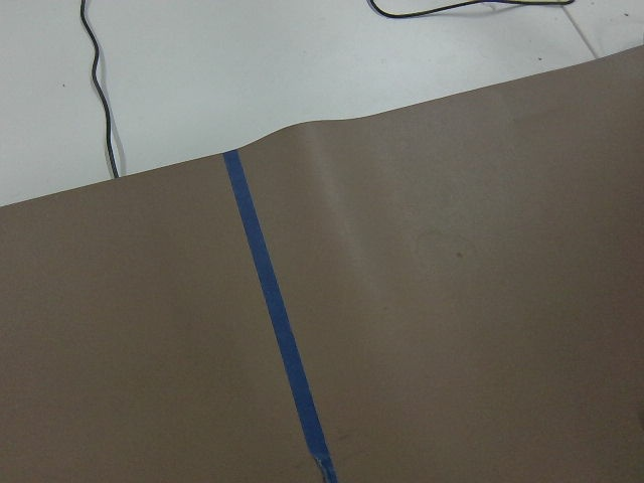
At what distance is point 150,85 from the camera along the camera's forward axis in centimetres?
46.5

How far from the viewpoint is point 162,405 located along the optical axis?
26.1 cm

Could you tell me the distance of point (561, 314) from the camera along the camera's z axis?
28.9 centimetres

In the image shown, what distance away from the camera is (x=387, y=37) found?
502 mm

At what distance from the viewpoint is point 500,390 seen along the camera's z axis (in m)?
0.270

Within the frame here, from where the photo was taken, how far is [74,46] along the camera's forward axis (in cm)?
47.8

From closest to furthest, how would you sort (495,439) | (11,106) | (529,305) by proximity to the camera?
(495,439) → (529,305) → (11,106)

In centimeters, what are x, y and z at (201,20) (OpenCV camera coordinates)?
(-12.9, -23.9, 50.0)

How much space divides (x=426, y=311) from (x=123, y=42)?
41.7 cm

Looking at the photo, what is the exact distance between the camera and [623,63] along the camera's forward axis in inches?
14.30

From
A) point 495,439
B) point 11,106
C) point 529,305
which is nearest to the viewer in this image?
point 495,439

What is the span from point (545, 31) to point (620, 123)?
8.93 inches

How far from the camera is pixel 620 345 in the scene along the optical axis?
0.927ft

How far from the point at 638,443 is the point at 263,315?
0.226 m

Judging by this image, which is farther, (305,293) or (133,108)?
(133,108)

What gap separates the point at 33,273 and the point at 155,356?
3.71 inches

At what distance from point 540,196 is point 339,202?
138 millimetres

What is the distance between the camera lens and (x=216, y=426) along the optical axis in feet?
0.847

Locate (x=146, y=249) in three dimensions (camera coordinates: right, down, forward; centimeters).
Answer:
(-11.1, 0.3, 29.4)

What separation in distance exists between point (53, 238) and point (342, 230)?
18.2 centimetres

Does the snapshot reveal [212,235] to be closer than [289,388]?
No

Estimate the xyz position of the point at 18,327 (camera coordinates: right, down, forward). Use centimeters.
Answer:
(-17.8, 4.9, 27.4)

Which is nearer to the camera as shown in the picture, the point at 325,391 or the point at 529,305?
the point at 325,391
